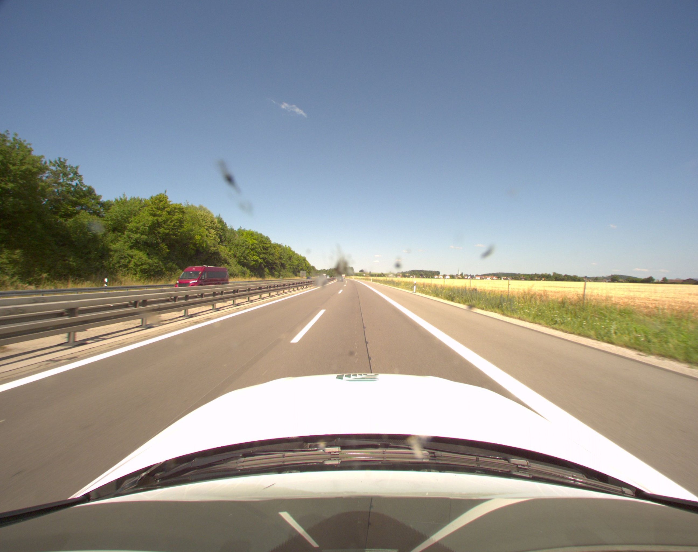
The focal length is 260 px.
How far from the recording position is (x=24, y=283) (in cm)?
1898

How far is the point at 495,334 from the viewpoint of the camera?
6653 mm

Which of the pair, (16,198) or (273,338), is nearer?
(273,338)

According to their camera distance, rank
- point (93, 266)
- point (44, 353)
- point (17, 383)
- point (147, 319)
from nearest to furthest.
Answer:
1. point (17, 383)
2. point (44, 353)
3. point (147, 319)
4. point (93, 266)

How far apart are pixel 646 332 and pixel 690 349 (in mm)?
962

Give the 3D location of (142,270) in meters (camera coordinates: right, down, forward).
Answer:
(-23.85, -0.46, 29.42)

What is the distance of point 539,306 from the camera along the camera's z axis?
10776 millimetres

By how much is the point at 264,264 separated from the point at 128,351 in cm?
7395

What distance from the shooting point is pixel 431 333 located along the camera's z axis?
6851 millimetres

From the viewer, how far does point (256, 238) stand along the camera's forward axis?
64.0 meters

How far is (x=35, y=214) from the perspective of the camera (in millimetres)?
21638

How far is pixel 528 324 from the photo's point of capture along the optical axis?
8.04m

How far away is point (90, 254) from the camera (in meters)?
25.5

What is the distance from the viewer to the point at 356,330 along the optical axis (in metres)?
7.40

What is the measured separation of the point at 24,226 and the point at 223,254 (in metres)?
30.5

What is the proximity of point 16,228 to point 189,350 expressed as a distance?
90.3 ft

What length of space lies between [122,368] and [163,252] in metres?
36.1

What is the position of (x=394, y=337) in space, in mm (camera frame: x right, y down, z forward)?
(1005, 1531, 6474)

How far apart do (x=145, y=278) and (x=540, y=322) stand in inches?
1452

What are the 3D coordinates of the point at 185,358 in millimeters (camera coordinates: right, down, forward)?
(-3236, 1595, 5011)

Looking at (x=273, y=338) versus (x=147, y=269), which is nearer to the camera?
(x=273, y=338)

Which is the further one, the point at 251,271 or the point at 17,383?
the point at 251,271

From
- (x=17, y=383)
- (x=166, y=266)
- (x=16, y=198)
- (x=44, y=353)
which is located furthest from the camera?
(x=166, y=266)
